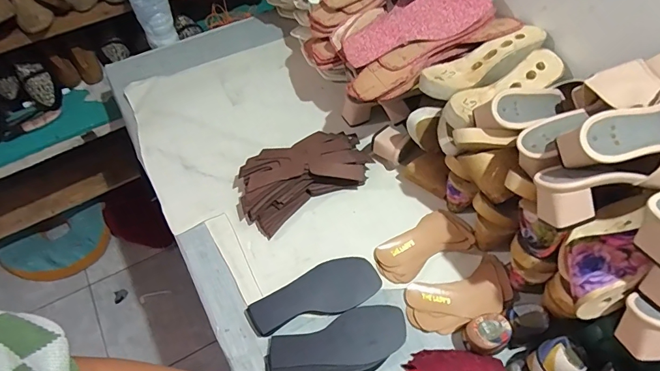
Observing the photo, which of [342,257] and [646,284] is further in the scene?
[342,257]

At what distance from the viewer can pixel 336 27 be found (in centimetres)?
76.9

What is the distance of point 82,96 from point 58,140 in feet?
0.467

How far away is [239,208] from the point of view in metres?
0.751

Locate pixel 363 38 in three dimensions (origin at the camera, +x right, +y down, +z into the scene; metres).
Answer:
(0.060, -0.263, 0.729)

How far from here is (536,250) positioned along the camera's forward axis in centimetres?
58.8

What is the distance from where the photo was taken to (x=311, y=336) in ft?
2.034

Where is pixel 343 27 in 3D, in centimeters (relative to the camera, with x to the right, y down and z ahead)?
(2.5, -29.4, 76.1)

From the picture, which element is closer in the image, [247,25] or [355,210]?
[355,210]

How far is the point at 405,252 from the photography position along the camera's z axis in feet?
2.321

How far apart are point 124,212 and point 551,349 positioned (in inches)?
54.28

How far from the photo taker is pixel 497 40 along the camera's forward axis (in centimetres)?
70.8

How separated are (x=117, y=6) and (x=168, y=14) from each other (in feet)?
0.386

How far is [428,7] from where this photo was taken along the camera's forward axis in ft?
2.352

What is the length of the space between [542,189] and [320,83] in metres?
0.573

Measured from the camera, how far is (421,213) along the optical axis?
75.6cm

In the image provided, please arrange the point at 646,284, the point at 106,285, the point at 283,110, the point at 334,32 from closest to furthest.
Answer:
the point at 646,284, the point at 334,32, the point at 283,110, the point at 106,285

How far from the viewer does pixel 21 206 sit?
130.5cm

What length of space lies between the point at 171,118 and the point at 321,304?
20.02 inches

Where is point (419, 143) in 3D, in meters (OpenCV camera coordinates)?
(0.157, -0.074, 0.722)

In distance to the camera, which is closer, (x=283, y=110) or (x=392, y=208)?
(x=392, y=208)

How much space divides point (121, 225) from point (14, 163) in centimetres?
54.2

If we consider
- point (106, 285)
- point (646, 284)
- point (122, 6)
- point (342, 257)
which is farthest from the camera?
point (106, 285)
